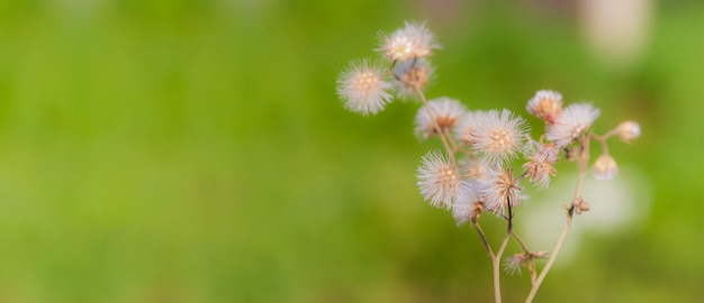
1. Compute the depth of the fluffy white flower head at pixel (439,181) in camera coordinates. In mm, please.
242 mm
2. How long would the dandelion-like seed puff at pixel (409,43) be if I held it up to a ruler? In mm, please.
12 mm
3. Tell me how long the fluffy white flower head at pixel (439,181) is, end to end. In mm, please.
12 mm
